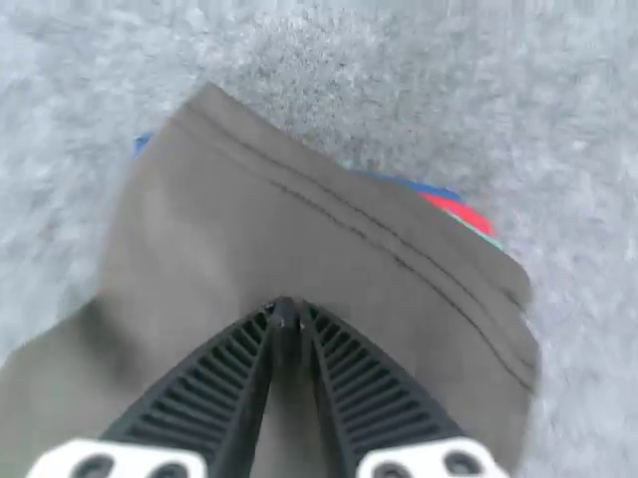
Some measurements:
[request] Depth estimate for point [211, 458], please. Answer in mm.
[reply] about 79 millimeters
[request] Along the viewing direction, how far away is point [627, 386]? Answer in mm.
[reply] about 238 millimeters
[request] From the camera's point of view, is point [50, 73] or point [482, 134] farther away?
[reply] point [482, 134]
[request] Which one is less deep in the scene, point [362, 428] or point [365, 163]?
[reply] point [362, 428]
